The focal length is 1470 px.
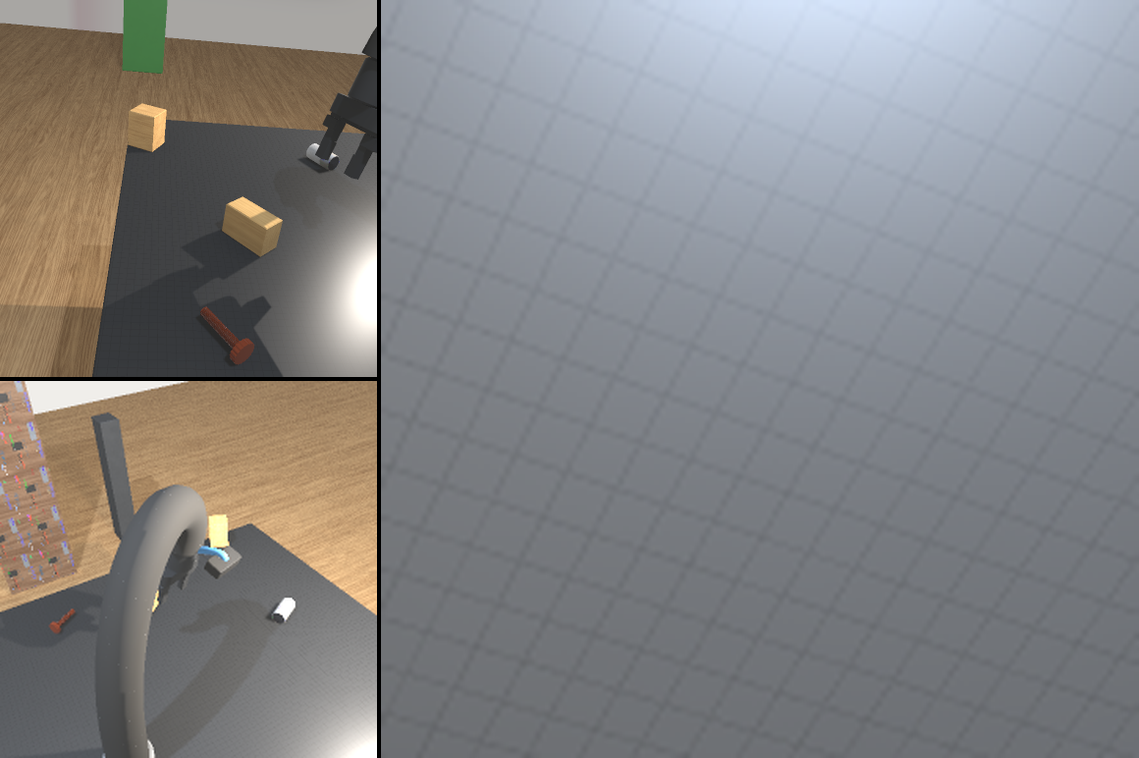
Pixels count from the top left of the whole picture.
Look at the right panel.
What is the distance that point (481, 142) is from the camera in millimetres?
239

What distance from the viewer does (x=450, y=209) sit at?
0.24m

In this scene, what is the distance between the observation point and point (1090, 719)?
332 millimetres

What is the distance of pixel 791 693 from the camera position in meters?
0.31
